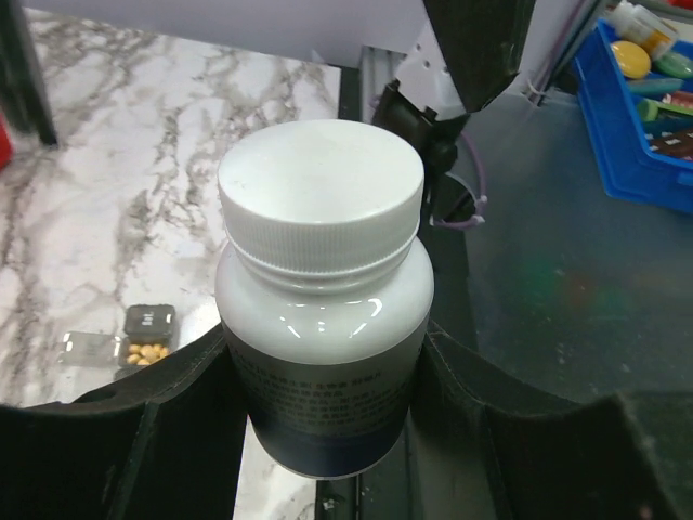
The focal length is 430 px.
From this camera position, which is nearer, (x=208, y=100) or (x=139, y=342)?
(x=139, y=342)

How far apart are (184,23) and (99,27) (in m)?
0.118

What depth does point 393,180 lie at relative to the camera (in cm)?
7.5

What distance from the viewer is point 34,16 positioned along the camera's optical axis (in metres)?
0.579

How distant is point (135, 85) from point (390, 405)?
1.951 ft

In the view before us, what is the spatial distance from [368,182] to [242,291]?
3.3 cm

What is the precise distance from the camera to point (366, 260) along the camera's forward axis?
0.073 m

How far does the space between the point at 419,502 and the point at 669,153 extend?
22.63 inches

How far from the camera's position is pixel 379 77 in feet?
2.153

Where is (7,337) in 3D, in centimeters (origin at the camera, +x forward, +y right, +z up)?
(35.5, -29.0, -6.1)

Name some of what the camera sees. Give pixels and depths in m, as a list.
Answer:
- pill bottle (319, 249): 0.069 m

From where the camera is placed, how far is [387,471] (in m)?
0.358

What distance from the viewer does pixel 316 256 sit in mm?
70

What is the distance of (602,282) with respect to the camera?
520 mm

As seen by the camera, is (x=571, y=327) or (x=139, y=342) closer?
(x=139, y=342)

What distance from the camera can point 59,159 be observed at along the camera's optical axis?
1.514 feet

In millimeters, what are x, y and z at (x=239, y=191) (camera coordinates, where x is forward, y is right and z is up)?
(72, -18, 12)

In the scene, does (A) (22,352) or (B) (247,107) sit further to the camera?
(B) (247,107)
